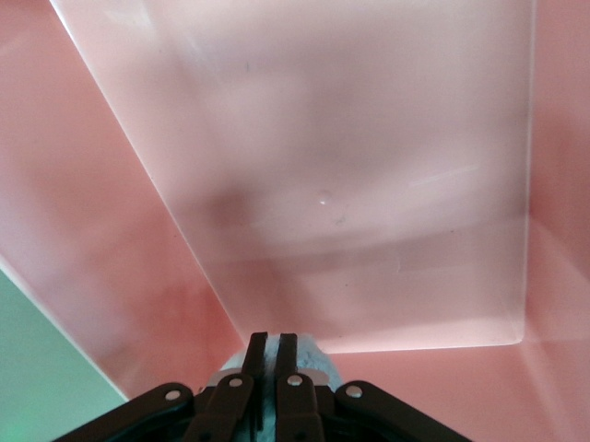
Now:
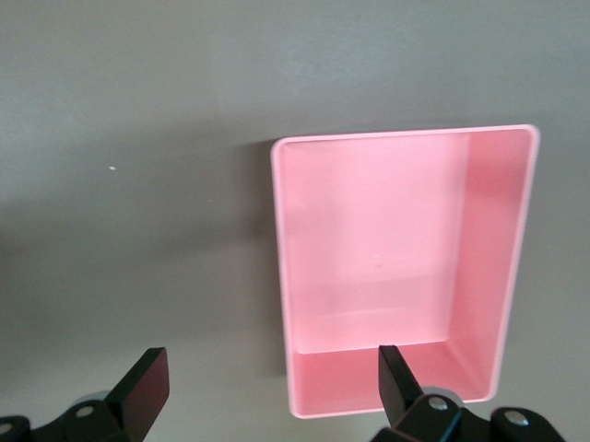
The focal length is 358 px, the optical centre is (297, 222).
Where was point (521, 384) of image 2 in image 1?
out of view
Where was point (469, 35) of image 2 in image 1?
out of view
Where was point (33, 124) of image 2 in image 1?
out of view
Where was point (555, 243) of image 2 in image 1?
out of view
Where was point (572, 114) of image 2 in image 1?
out of view
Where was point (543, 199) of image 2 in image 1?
out of view
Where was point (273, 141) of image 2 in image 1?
out of view
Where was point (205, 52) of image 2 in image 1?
out of view
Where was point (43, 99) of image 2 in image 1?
out of view
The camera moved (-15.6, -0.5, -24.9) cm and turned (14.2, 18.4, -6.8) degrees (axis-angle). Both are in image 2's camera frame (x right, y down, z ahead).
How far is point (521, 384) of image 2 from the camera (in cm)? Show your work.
Same point in image 1: out of view, so can't triangulate
Depth by eye ≈ 54.5 cm
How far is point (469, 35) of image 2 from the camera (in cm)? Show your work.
Same point in image 1: out of view, so can't triangulate
Depth by eye ≈ 37.5 cm
